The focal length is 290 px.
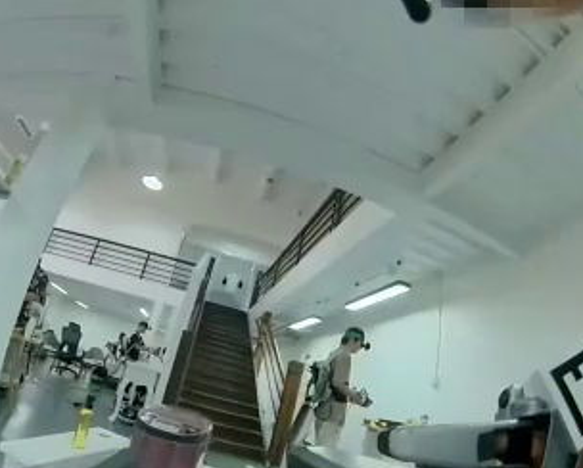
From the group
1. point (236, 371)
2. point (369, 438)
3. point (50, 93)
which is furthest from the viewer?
point (236, 371)

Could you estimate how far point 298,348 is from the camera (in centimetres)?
611.6

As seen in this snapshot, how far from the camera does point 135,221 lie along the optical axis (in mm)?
7206

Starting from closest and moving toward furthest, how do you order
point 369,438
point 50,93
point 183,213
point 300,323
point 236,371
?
point 50,93 < point 369,438 < point 236,371 < point 300,323 < point 183,213

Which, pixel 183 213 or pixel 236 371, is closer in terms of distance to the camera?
pixel 236 371

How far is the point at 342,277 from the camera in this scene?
3.673 m

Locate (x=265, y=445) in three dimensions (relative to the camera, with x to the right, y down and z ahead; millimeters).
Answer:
(-193, 2524, 2883)

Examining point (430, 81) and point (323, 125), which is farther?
point (323, 125)

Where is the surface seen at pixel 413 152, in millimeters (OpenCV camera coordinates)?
(868, -594, 2136)

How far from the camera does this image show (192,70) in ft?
5.819

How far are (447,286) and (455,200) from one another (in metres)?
1.295

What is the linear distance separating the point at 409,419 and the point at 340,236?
2161mm

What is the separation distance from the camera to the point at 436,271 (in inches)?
135.64

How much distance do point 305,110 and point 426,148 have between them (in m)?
0.864

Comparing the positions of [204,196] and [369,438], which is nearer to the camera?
[369,438]

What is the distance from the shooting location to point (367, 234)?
2726 mm

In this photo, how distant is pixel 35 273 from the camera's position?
2.238m

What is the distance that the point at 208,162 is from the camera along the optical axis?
7553 mm

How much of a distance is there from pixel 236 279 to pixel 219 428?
6.124m

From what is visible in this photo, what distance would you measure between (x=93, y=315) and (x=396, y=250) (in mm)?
7166

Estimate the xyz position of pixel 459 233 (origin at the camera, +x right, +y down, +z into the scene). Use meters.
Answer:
(1.591, -0.066, 2.753)

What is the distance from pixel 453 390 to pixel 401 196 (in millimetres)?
1929

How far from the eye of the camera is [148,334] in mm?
5490
